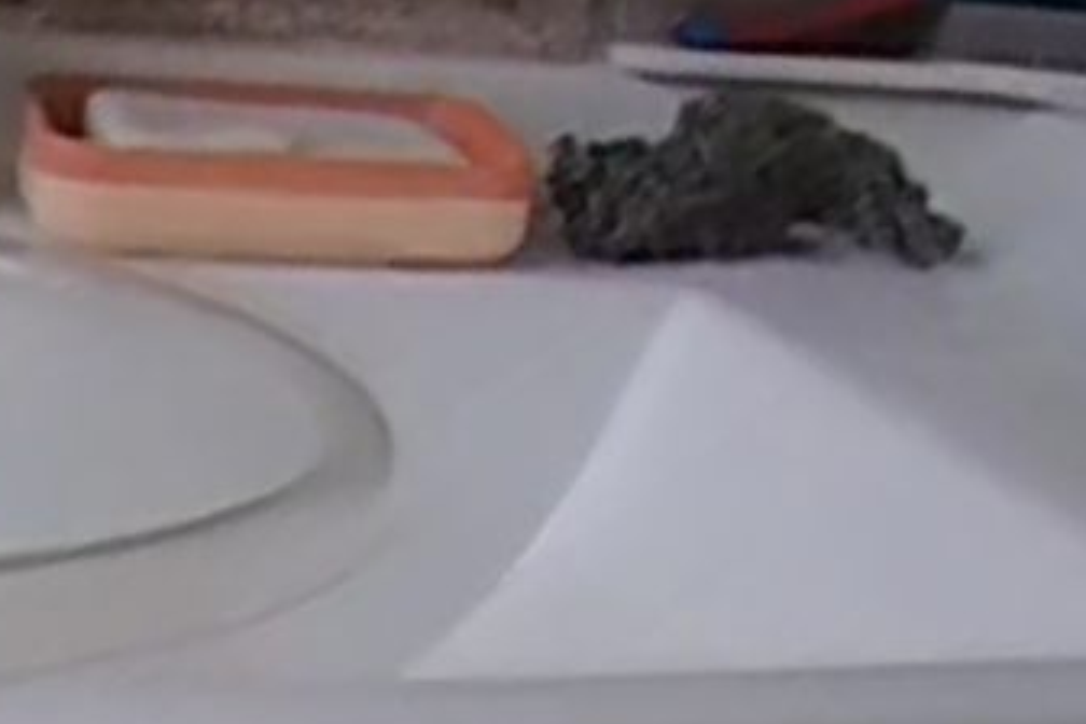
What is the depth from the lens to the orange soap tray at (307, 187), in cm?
71.5
